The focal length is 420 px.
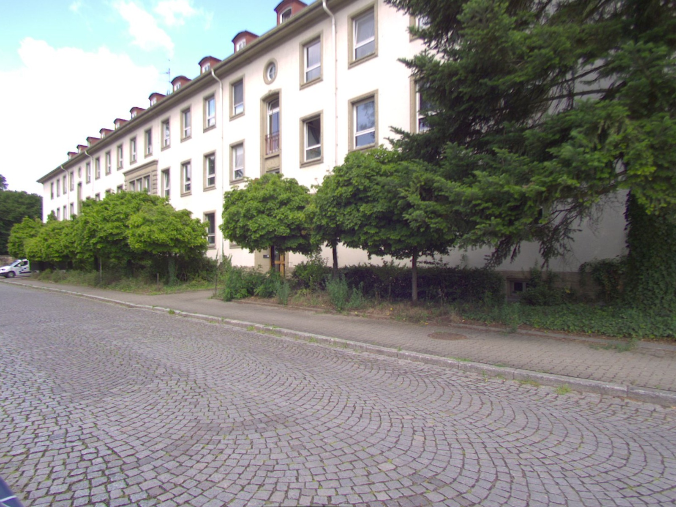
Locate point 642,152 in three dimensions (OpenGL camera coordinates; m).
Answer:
(3.79, 1.23, -5.56)

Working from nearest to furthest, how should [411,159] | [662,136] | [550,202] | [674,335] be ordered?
[662,136], [550,202], [674,335], [411,159]

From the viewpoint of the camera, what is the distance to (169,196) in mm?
28168

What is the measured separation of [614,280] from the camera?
11.2m

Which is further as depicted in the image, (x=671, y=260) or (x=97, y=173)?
(x=97, y=173)

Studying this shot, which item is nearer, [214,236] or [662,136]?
[662,136]

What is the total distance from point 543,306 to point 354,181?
5628 millimetres

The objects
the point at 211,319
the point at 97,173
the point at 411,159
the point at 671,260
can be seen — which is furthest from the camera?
the point at 97,173

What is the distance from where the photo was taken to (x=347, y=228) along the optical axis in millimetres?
10406

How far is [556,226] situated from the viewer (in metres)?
9.40

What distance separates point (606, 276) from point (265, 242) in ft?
31.1

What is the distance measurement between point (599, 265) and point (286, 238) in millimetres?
8891

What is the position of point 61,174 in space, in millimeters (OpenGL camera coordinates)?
(-32553, 9044, -47324)

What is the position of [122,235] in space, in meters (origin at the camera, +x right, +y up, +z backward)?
(-10.65, 0.86, -20.07)

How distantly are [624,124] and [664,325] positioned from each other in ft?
11.0

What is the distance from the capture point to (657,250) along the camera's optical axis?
8.22m

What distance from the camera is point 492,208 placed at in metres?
6.94

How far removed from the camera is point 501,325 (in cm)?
855

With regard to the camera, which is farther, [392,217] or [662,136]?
[392,217]

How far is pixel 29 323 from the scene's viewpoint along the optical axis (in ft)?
31.8

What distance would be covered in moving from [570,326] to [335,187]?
19.0 ft

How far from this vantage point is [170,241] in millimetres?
18302

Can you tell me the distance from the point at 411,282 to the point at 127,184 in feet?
92.3
